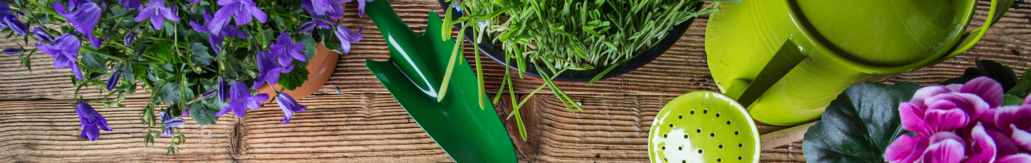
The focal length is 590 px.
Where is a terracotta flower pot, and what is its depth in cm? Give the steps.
Pixel: (314, 75)
Opposite edges: (265, 101), (339, 55)
Apparent span = sqrt((339 - 265)^2 + (101 - 55)^2) = 87 px
Real span ≈ 8.0 cm
Distance from the camera = focal length * real span / apparent span = 590 * 8.0 / 87 = 54.3 cm
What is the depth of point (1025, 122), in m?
0.310
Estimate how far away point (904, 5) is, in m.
0.364
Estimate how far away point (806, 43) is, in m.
0.382
